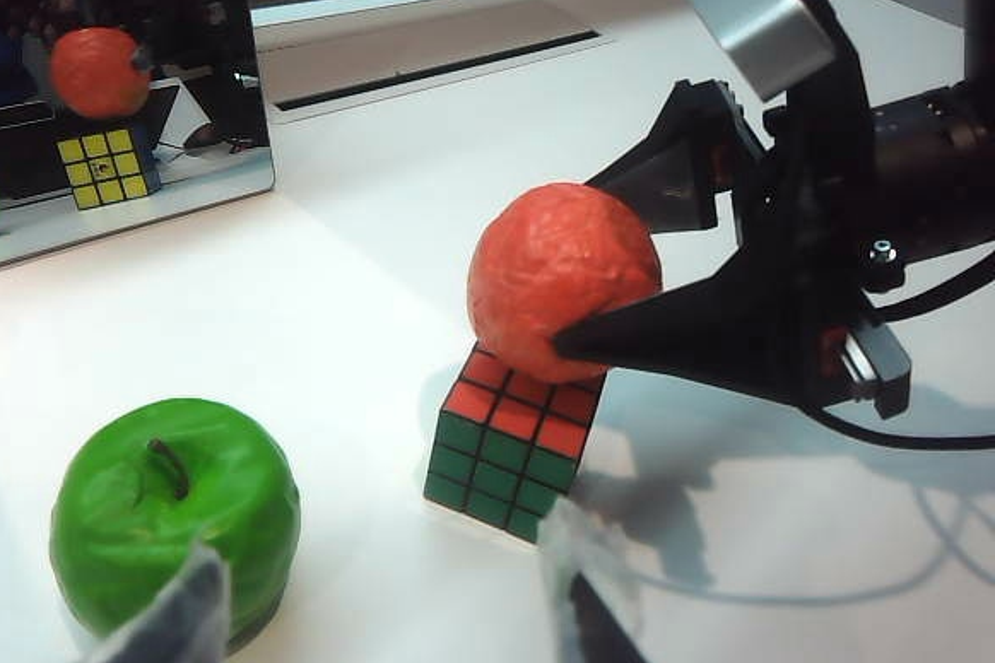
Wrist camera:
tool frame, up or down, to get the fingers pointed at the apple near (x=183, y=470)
Down
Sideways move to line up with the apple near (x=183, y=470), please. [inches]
Left by 3.2 inches
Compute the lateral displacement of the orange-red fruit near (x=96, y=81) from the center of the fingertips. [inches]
Left by 7.2 inches
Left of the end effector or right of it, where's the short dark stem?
Left
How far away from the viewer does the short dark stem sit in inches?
9.6 inches
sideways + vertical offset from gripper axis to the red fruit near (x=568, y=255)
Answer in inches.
Right by 1.7 inches, then down by 1.5 inches
